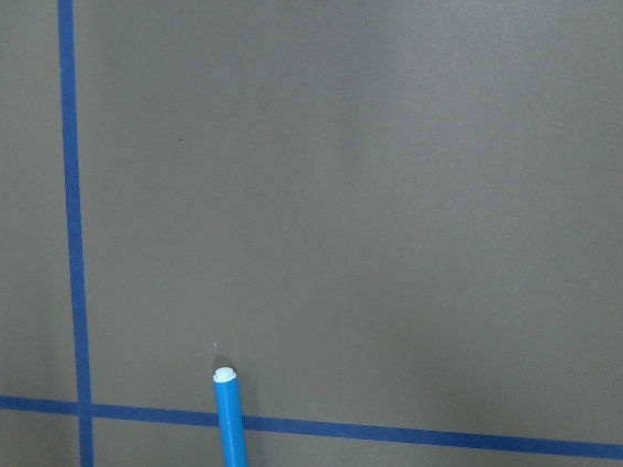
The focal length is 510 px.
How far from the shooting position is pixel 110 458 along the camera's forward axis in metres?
0.353

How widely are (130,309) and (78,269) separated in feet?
0.145

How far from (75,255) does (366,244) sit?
19.5 cm

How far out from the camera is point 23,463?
1.188 feet

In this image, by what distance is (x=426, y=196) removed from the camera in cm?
30.9

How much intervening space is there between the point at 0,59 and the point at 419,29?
26.7cm

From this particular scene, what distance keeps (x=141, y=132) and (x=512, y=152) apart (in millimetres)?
229

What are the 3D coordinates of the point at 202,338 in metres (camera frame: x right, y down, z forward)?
(-0.072, 0.070, 0.336)

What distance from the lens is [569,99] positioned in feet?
0.963

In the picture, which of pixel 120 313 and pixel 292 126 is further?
pixel 120 313

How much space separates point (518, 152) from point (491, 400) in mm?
155

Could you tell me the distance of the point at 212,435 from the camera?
34.3 cm

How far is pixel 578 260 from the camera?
303mm

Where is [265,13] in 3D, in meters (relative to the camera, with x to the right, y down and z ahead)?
(-0.028, -0.132, 0.308)

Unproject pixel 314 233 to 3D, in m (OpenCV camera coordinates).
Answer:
(0.002, 0.000, 0.319)

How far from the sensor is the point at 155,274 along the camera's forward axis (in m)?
0.334

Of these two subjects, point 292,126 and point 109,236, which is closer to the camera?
point 292,126

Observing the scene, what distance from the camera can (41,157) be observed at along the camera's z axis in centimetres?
33.4

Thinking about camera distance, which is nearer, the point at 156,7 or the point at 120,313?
the point at 156,7

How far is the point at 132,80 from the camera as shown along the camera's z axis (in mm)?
322
